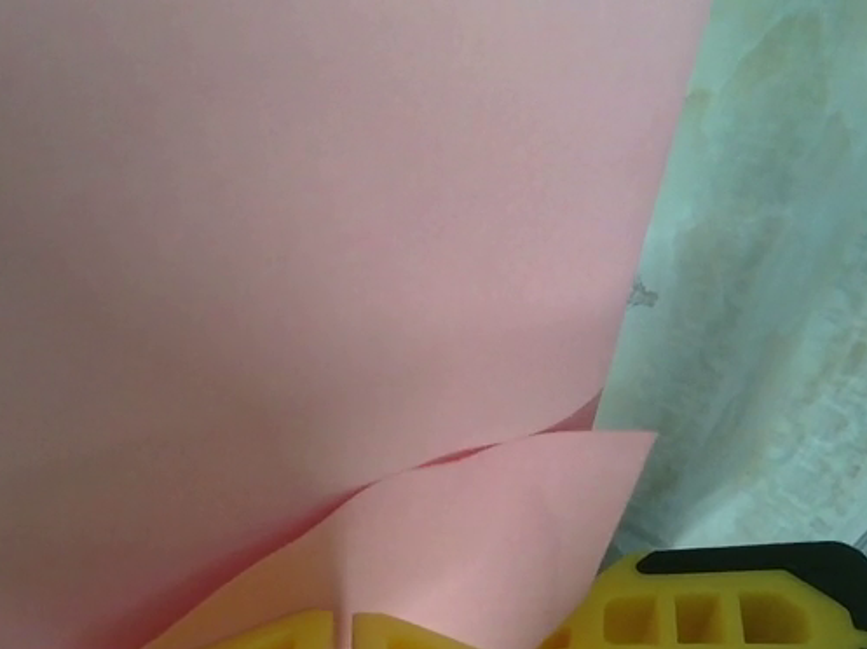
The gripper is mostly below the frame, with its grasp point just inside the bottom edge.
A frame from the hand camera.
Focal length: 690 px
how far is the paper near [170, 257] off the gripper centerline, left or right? Left by 0.6 in.
